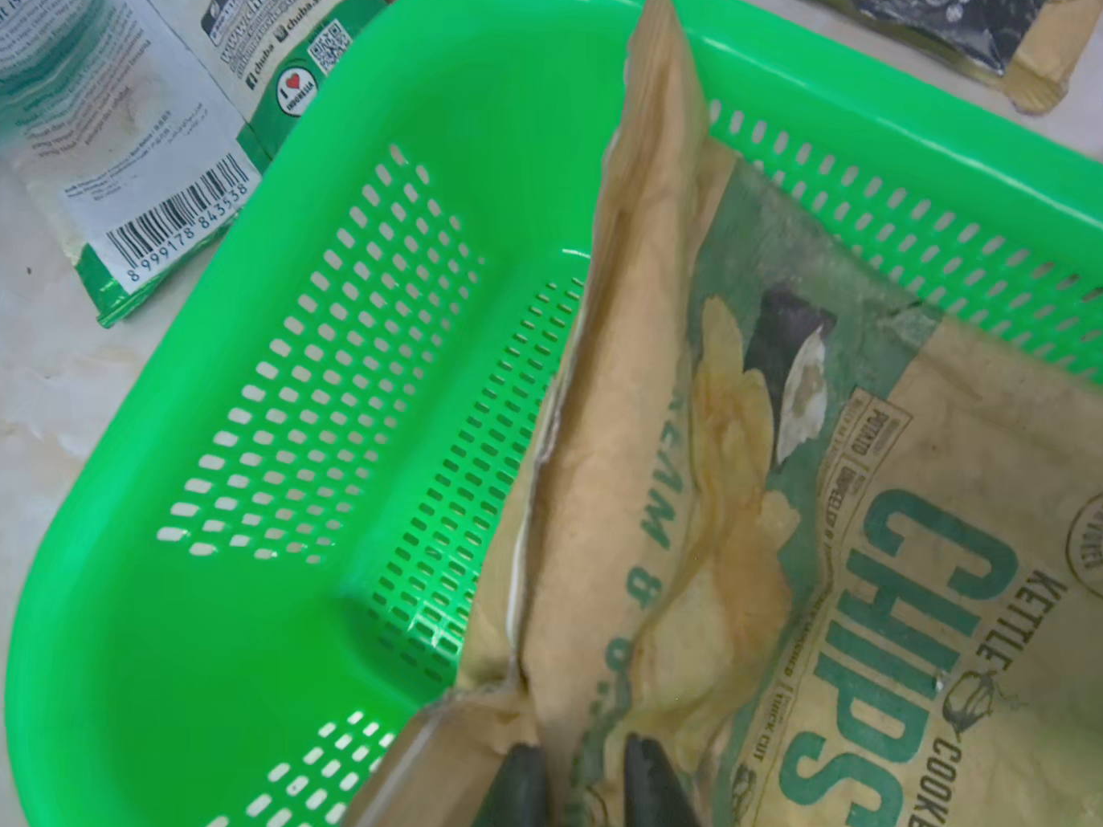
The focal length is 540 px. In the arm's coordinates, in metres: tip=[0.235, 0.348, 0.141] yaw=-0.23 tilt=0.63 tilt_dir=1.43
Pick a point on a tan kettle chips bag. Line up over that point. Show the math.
Tan kettle chips bag: pixel (937, 597)
Spot straight below the gripper: (590, 751)
Error right in the picture ≈ 0.114 m
Error up in the picture ≈ 0.016 m
Picture right, in the arm's axes = (cos(yaw), sin(yaw)) = (cos(-0.23), sin(-0.23)) = (0.974, -0.228)
Picture up, in the arm's axes = (-sin(yaw), cos(yaw)) = (0.228, 0.974)
Move = error right · picture right + error up · picture up = 0.114 · (0.974, -0.228) + 0.016 · (0.228, 0.974) = (0.115, -0.010) m
Goal = tip + move = (0.235, 0.348) + (0.115, -0.010) = (0.350, 0.338) m
Length of the move = √(0.115² + (-0.010)²) = 0.115 m
Lined up already (within 0.02 m)? 0.115 ≥ 0.02, so no
